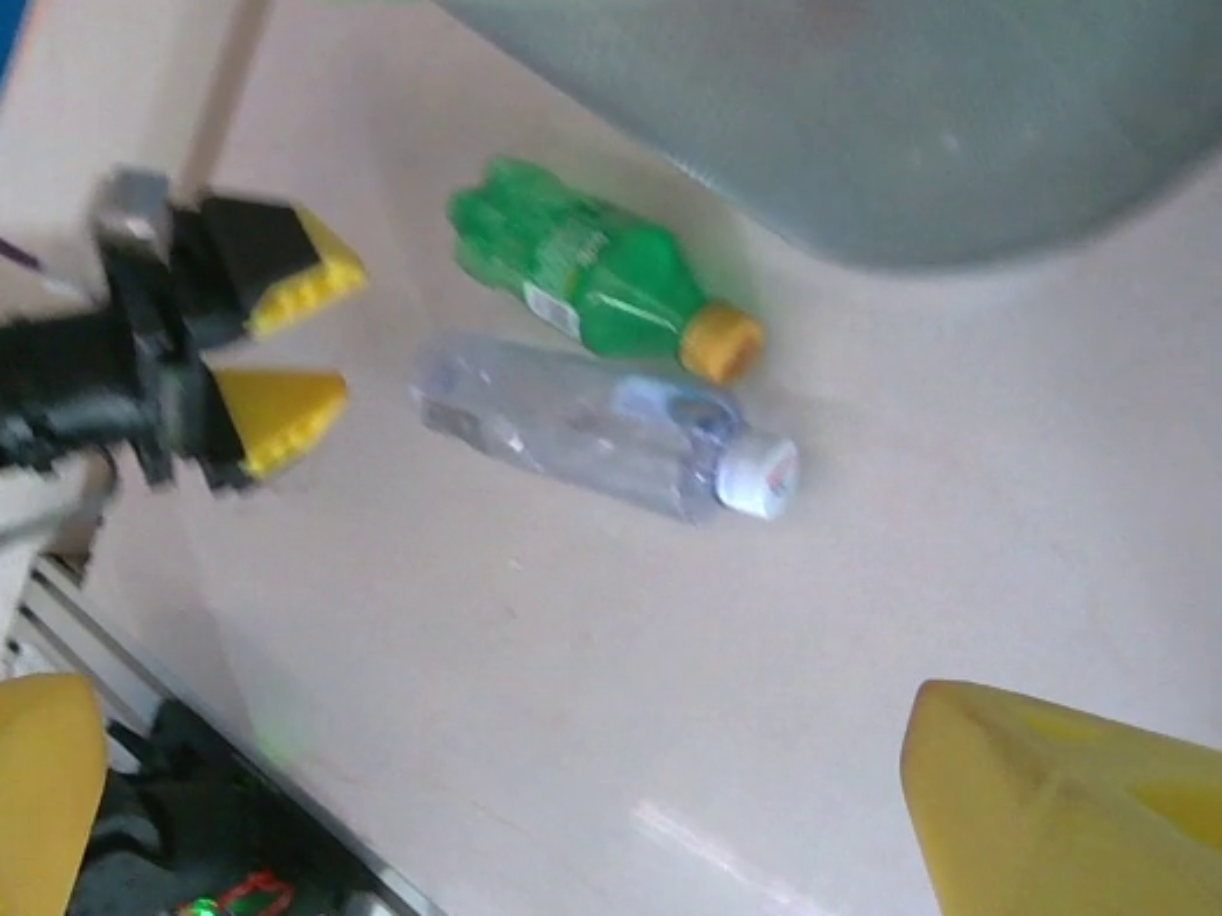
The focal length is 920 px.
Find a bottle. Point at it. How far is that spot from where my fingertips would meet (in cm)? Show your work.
Where the fingertips would meet: pixel (503, 723), depth ≈ 9.4 cm
Bottle: pixel (660, 442), depth ≈ 36.4 cm
Ahead = object depth − fingertip depth = 36.4 − 9.4 = 27.0 cm
Right of the fingertips ≈ 6.6 cm
Down from the fingertips ≈ -1.5 cm
Straight-line distance = √(ahead² + right² + down²) = √(27.0² + 6.6² + (-1.5)²) = 27.8 cm
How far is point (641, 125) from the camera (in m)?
0.257
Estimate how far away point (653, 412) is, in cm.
37.4
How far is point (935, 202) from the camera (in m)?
0.274
